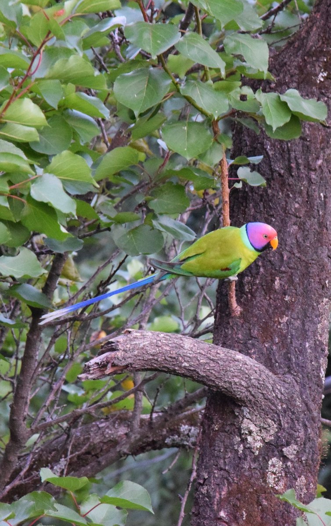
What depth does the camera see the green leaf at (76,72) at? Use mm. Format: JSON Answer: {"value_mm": 945}
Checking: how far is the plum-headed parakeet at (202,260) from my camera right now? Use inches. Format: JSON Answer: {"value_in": 49.3}
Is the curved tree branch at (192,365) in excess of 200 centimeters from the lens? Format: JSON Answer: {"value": false}
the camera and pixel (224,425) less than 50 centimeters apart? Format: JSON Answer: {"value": false}
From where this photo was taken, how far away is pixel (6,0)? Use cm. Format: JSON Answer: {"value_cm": 92.1}
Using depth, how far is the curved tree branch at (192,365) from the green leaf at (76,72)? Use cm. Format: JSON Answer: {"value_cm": 39.0}
